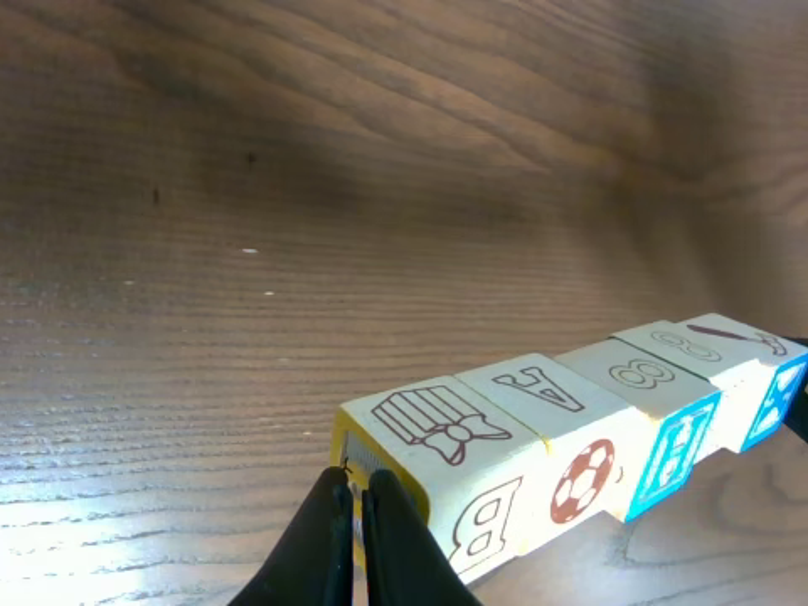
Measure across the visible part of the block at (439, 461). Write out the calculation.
Real size ~ 4.0 cm
Edges: (360, 399), (526, 529)
Size in pixels = sqrt((526 - 360)**2 + (529 - 399)**2) = 211 px
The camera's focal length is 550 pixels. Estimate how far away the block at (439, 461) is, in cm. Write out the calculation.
Distance from the camera = focal length * real size / size in pixels = 550 * 4.0 / 211 = 10.4 cm
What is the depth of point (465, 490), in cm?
9.1
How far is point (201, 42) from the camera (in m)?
0.199
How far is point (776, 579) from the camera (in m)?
0.422
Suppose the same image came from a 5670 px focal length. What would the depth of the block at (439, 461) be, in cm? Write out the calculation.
Distance from the camera = focal length * real size / size in pixels = 5670 * 4.0 / 211 = 107.5 cm
